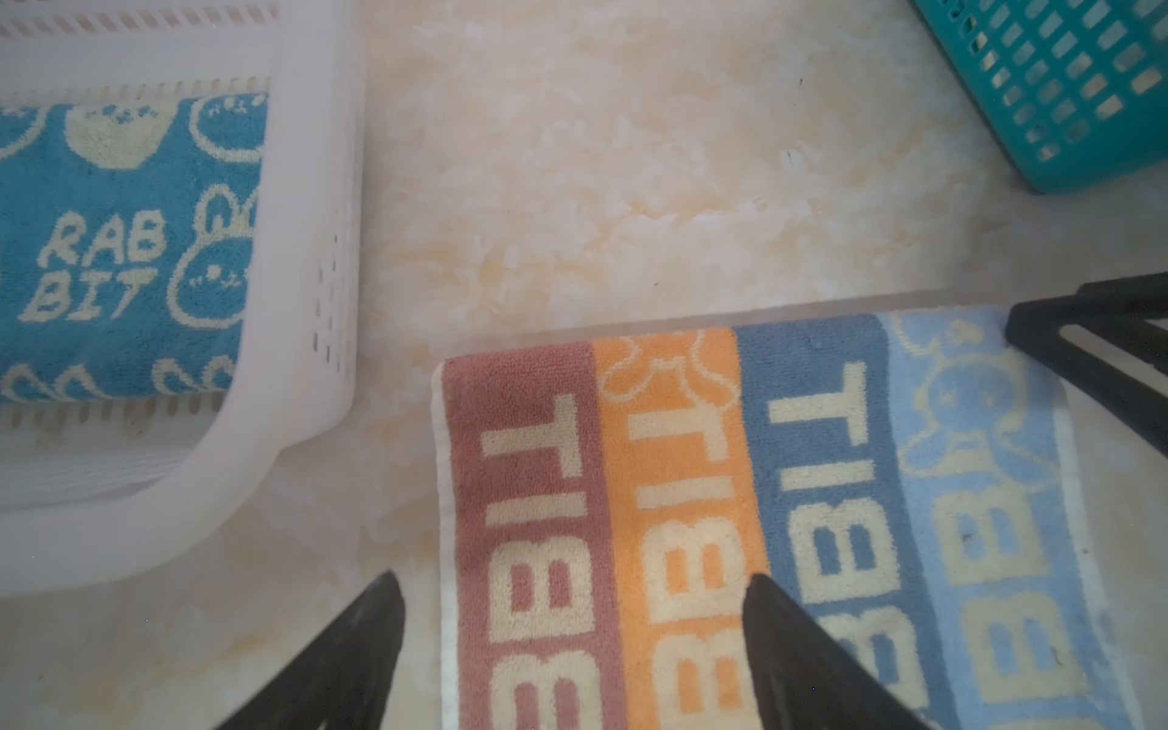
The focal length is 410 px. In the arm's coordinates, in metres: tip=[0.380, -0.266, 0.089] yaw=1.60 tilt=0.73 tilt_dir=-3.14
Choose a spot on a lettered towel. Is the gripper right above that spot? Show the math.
Lettered towel: pixel (128, 184)
Spot straight below the gripper: (562, 546)
Error right in the image: about -0.194 m
Error up in the image: about 0.147 m
Image right, in the arm's axes = (cos(yaw), sin(yaw)) = (cos(1.60), sin(1.60)) = (-0.029, 1.000)
Image up, in the arm's axes = (-sin(yaw), cos(yaw)) = (-1.000, -0.029)
Move = error right * image right + error up * image up = -0.194 * (-0.029, 1.000) + 0.147 * (-1.000, -0.029) = (-0.141, -0.198) m
New position = tip + move = (0.380, -0.266) + (-0.141, -0.198) = (0.239, -0.464) m
Distance to move = sqrt((-0.141)^2 + (-0.198)^2) = 0.243 m
Lined up (within 0.02 m)? 0.243 >= 0.02, so no
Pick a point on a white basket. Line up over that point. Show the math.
White basket: pixel (196, 449)
Spot straight below the gripper: (562, 546)
Error right in the image: about -0.073 m
Error up in the image: about 0.031 m
Image right, in the arm's axes = (cos(yaw), sin(yaw)) = (cos(1.60), sin(1.60)) = (-0.029, 1.000)
Image up, in the arm's axes = (-sin(yaw), cos(yaw)) = (-1.000, -0.029)
Move = error right * image right + error up * image up = -0.073 * (-0.029, 1.000) + 0.031 * (-1.000, -0.029) = (-0.029, -0.074) m
New position = tip + move = (0.380, -0.266) + (-0.029, -0.074) = (0.351, -0.340) m
Distance to move = sqrt((-0.029)^2 + (-0.074)^2) = 0.079 m
Lined up to begin with (within 0.02 m)? 0.079 >= 0.02, so no
